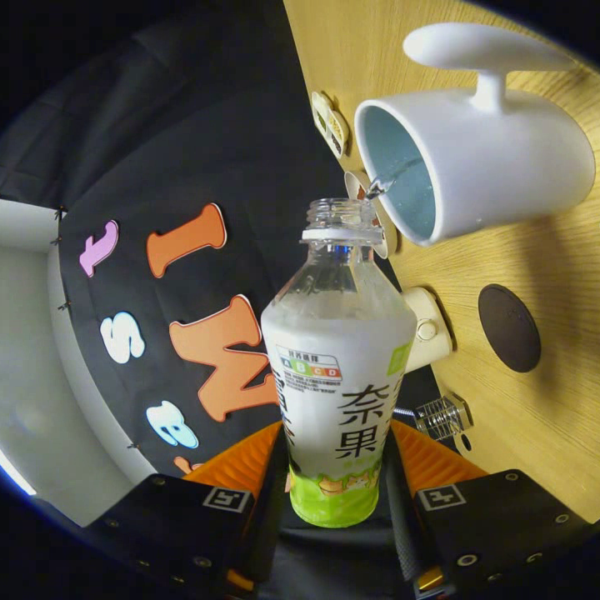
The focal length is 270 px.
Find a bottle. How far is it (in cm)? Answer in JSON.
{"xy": [338, 317], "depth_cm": 8.1}
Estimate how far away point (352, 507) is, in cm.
11.3
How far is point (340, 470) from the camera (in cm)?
10.2
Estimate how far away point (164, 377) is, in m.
0.67
